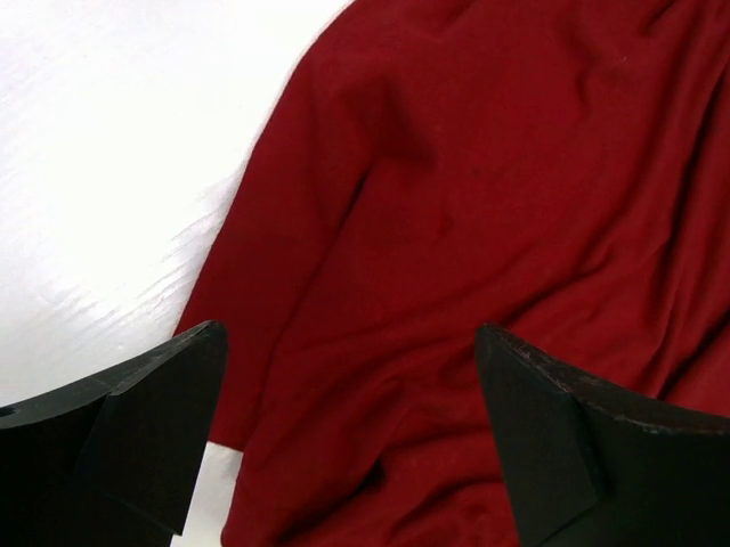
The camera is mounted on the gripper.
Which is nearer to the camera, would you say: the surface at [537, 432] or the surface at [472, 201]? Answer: the surface at [537, 432]
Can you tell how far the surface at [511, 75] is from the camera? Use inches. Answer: about 8.4 in
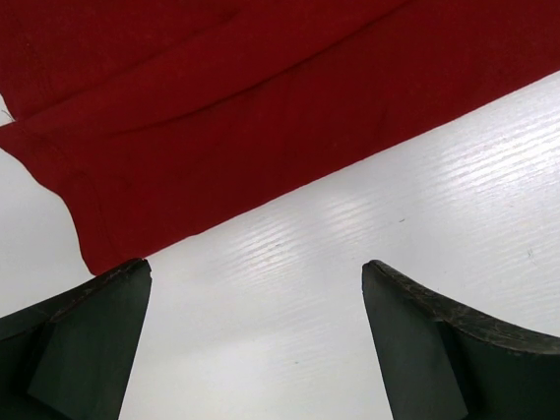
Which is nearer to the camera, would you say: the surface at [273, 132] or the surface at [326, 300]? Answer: the surface at [273, 132]
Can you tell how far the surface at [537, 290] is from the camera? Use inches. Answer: about 9.7 in
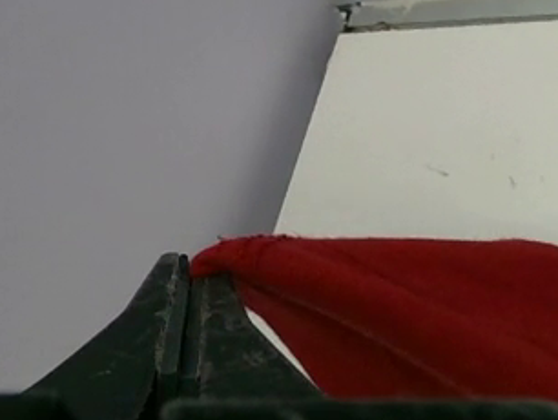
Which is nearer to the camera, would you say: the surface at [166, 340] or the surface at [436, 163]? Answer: the surface at [166, 340]
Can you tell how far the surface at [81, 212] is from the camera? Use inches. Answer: about 18.8 in
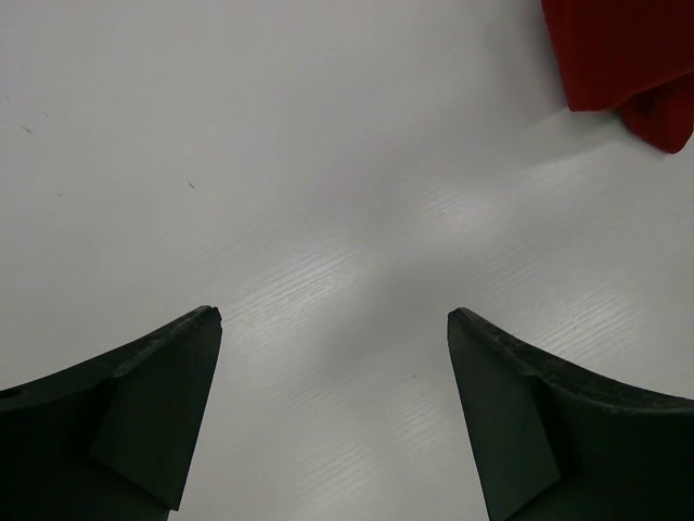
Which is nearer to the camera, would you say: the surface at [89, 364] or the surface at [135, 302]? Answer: the surface at [89, 364]
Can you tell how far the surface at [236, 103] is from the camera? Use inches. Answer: about 13.3 in
